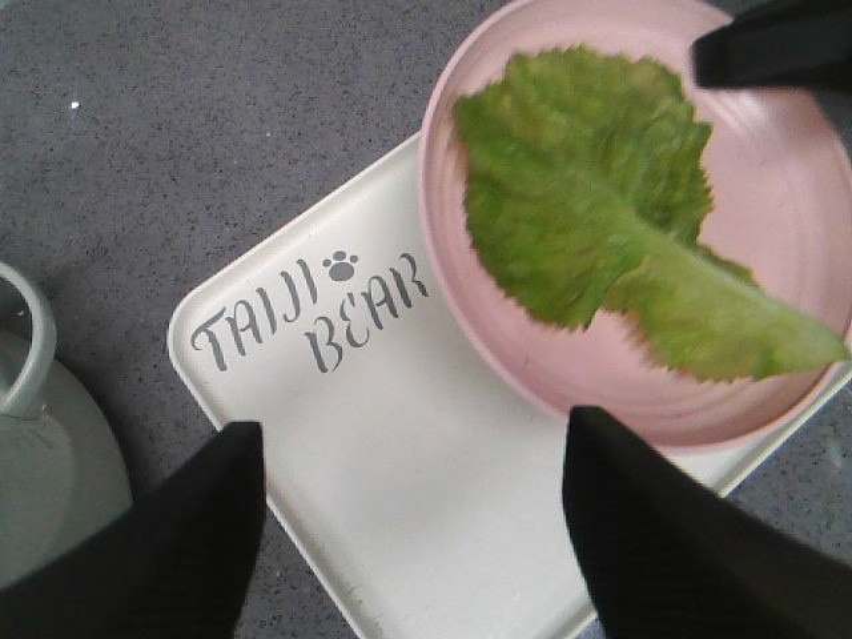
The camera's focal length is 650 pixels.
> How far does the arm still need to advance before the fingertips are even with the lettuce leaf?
Approximately 15.7 cm
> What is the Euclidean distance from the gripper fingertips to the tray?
Approximately 24.1 cm
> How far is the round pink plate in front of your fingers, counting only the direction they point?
Approximately 19.9 cm
